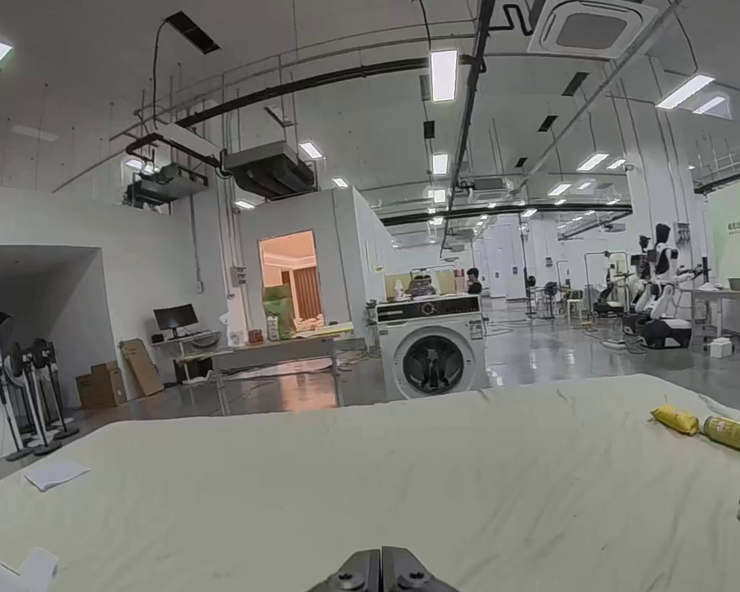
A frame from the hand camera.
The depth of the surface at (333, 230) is 720.5 centimetres.
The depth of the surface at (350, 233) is 715.6 centimetres.
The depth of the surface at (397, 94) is 778.3 centimetres.
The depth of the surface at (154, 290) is 587.7 centimetres.
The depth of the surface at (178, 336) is 574.3 centimetres.
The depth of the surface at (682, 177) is 547.3 centimetres.
